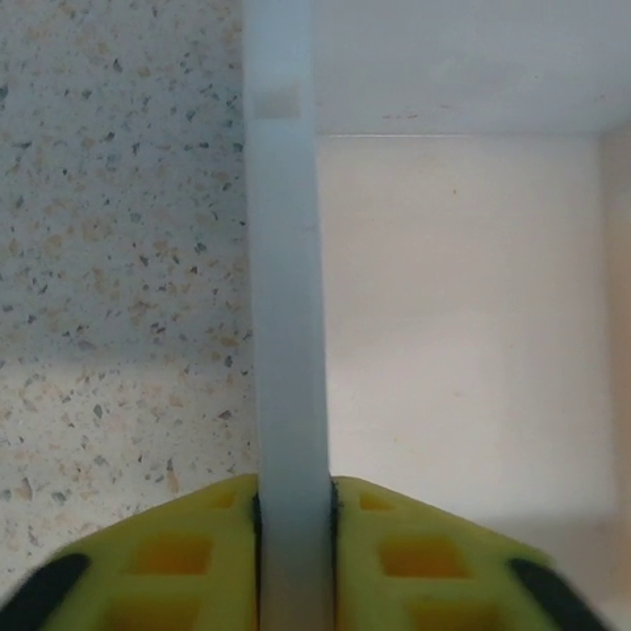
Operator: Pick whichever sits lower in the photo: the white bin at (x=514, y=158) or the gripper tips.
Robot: the gripper tips
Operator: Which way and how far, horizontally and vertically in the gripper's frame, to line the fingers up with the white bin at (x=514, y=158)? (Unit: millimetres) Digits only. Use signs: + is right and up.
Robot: (65, 45)
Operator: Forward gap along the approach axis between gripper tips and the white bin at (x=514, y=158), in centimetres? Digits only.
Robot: 9.4
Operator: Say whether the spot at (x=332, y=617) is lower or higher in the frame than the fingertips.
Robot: lower
